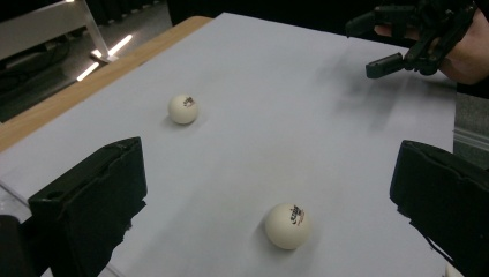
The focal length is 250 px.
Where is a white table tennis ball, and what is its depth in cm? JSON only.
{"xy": [287, 223], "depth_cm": 20.9}
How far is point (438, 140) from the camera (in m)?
0.312
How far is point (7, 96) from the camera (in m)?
1.505
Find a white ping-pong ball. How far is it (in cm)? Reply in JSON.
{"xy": [182, 104], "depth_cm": 32.6}
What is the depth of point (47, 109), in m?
0.410
